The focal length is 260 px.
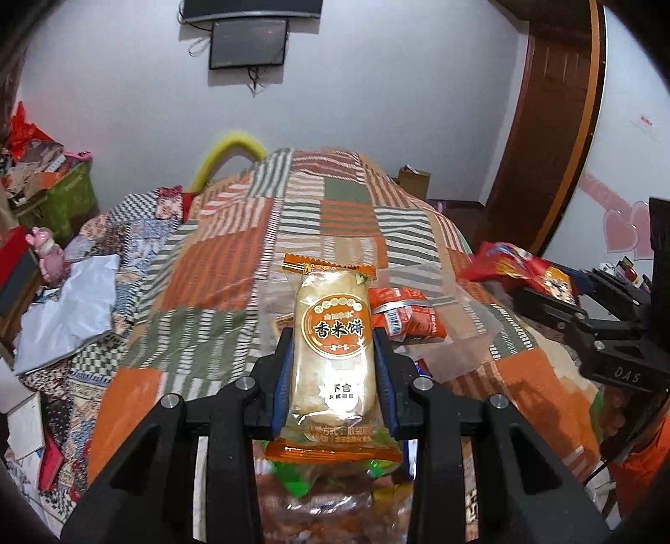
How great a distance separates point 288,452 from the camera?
0.074m

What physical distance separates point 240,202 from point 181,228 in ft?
0.547

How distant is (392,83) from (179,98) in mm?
1255

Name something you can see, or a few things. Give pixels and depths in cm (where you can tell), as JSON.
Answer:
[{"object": "striped patchwork bed cover", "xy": [293, 218], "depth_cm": 49.0}, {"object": "orange snack packet", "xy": [404, 314], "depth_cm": 29.5}, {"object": "see-through plastic box", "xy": [469, 331]}, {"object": "clear rice cracker packet", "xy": [331, 356]}]

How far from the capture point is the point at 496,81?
1341 millimetres

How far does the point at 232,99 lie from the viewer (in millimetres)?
1087

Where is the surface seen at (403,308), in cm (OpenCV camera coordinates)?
(8.0, 4.6, 30.0)

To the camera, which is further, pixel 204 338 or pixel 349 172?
pixel 349 172

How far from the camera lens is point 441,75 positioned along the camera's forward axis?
127.0cm

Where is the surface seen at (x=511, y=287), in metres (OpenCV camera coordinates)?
(0.113, 0.011, 0.138)

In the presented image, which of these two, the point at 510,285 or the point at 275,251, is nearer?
the point at 510,285

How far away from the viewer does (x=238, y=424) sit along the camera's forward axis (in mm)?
57

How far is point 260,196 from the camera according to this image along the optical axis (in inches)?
21.11

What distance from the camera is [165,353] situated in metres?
0.274

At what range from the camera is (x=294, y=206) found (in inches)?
20.36

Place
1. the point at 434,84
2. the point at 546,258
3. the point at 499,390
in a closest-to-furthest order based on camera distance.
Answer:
the point at 499,390
the point at 546,258
the point at 434,84

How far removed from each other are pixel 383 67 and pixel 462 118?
768 mm

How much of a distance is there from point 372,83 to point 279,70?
553mm
